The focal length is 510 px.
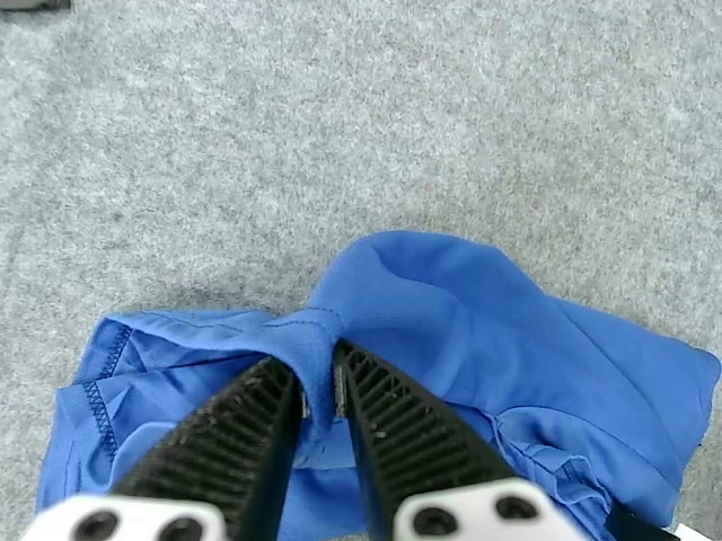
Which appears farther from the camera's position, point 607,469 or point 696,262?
point 696,262

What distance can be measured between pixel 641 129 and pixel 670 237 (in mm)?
69

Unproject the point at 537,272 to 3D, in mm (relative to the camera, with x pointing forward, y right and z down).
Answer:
(302, 111, 5)

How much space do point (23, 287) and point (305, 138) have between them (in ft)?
0.535

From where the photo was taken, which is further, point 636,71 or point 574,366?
point 636,71

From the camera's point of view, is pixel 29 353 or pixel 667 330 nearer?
pixel 29 353

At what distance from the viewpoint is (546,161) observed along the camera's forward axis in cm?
30.4

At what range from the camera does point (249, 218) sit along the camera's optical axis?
0.277 m

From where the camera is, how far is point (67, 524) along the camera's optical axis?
0.072 m

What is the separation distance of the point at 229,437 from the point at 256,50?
23.6cm

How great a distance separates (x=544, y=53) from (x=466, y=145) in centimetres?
7.3

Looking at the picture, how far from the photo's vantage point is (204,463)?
0.085 metres

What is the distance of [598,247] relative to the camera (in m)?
0.309

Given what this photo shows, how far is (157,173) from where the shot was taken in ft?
0.881

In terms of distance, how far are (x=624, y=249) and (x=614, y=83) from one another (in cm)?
10.0

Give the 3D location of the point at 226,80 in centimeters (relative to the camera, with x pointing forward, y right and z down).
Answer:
(27.4, -6.5, -9.7)

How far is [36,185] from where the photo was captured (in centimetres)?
25.9

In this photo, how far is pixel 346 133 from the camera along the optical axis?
285 millimetres

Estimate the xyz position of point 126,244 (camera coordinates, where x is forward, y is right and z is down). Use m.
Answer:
(0.266, -0.114, -0.010)

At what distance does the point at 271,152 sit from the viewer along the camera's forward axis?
0.912 feet

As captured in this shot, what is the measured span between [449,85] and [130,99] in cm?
17.3
